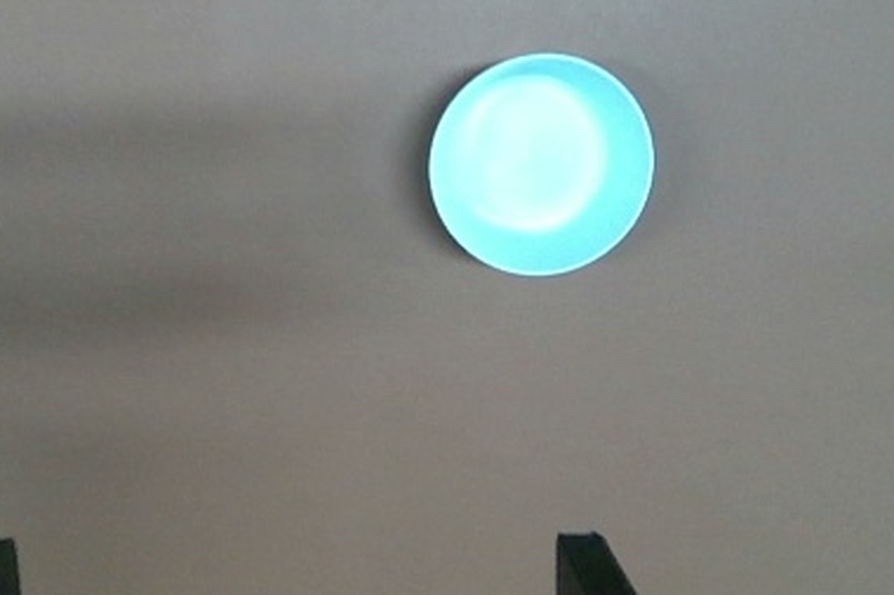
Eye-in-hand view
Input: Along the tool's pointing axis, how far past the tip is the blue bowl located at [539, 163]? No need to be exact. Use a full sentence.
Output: Along the tool axis, the blue bowl located at [539, 163] sits beyond the tool tip by 14 in.
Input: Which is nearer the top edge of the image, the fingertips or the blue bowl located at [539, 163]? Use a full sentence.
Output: The blue bowl located at [539, 163] is nearer the top of the image than the fingertips.
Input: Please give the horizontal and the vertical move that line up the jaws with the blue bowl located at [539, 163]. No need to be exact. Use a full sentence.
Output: For the TCP to aim directly at the blue bowl located at [539, 163], the required in-plane correction is 5 in right and 2 in up.
